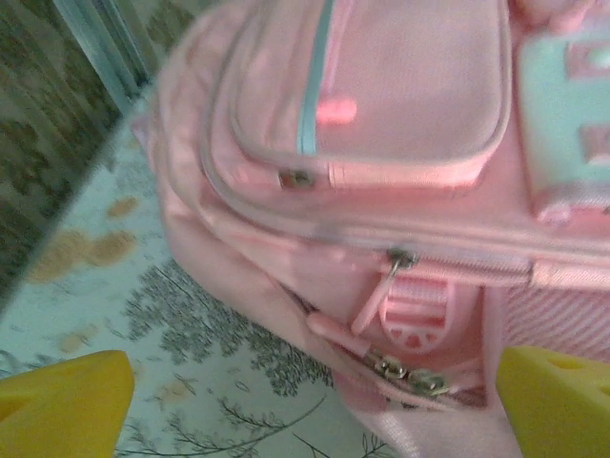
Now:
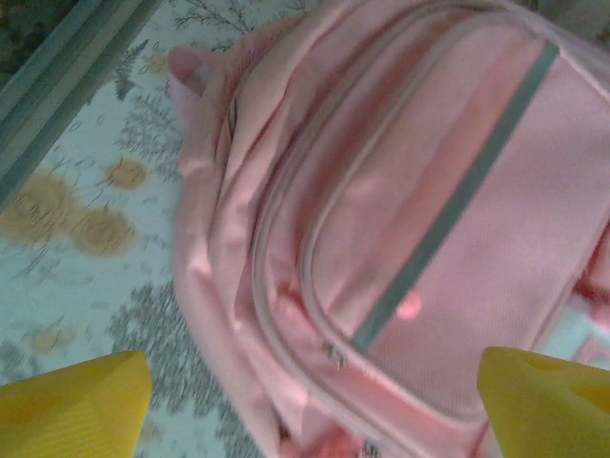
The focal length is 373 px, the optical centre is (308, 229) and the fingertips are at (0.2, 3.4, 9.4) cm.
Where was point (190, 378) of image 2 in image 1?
[209, 324]
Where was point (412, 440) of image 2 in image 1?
[438, 221]
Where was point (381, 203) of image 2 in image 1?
[276, 60]
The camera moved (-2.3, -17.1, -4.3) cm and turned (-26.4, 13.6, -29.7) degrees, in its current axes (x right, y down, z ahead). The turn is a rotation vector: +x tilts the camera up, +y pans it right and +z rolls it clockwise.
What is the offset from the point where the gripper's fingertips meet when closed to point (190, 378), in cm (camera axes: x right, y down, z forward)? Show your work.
Match in image 1: (209, 324)
Lens distortion: small
Without the rotation = (209, 324) rotated by (26.4, -13.6, 29.7) degrees = (112, 61)
Shift in y = 61 - 378 = -317 px
Pixels from centre = 61 - 229 = -168 px
Depth = (focal length * move down - pixels from centre * move ahead) / shift = (373 * (-17.1) - (-168) * (-4.3)) / (-317) = (-6378.3 - 722.4) / (-317) = -7100.7 / (-317) = 22.4 cm
Right of the camera = (x - centre x) * depth / focal length = (190 - 308) * 22.4 / 373 = -7.1 cm
Down from the camera = (y - centre y) * depth / focal length = (378 - 229) * 22.4 / 373 = 8.9 cm
From the fingertips = (right, down, depth) - fingertips = (-7.1, 8.9, 22.4) - (0.2, 3.4, 9.4) = (-7.3, 5.5, 13.0) cm
Between the fingers? no
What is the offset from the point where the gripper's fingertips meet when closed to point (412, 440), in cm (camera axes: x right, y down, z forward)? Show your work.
Match in image 1: (438, 221)
Lens distortion: small
Without the rotation = (438, 221) rotated by (26.4, -13.6, 29.7) degrees = (385, 96)
Shift in y = 96 - 440 = -344 px
Pixels from centre = 96 - 229 = -133 px
Depth = (focal length * move down - pixels from centre * move ahead) / shift = (373 * (-17.1) - (-133) * (-4.3)) / (-344) = (-6378.3 - 571.9) / (-344) = -6950.2 / (-344) = 20.2 cm
Right of the camera ≈ 5.7 cm
Down from the camera ≈ 11.6 cm
From the fingertips = (right, down, depth) - fingertips = (5.7, 11.6, 20.2) - (0.2, 3.4, 9.4) = (5.5, 8.2, 10.8) cm
Between the fingers? no
